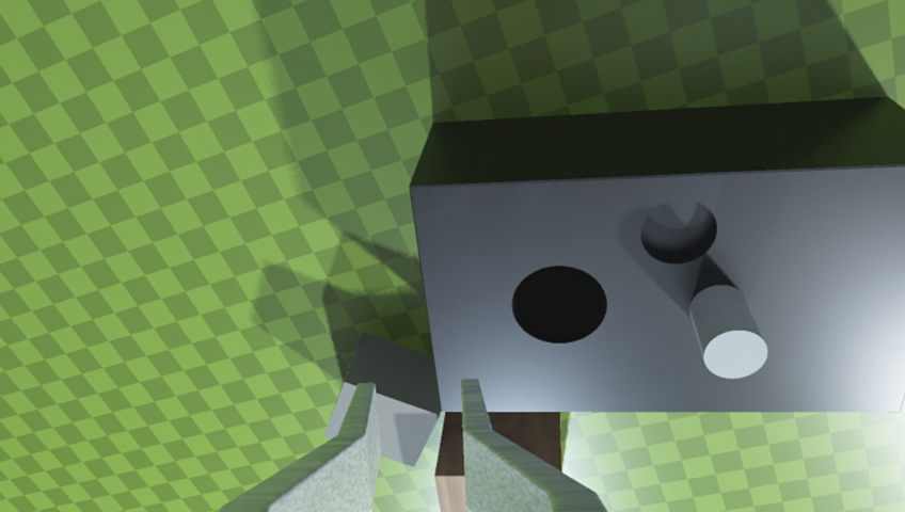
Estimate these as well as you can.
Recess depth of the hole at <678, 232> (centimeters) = 0.5
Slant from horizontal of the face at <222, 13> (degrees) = 0
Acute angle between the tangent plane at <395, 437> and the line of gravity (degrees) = 90
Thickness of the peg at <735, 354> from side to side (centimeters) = 1.6
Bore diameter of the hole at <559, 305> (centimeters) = 2.8
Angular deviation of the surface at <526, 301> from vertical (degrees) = 0
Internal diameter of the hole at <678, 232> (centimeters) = 2.0
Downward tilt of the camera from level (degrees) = 59
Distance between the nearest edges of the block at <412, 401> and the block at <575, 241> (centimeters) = 2.0
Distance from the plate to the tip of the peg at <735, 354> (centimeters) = 2.2
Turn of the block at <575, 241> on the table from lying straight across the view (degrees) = 6
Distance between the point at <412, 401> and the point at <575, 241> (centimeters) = 10.3
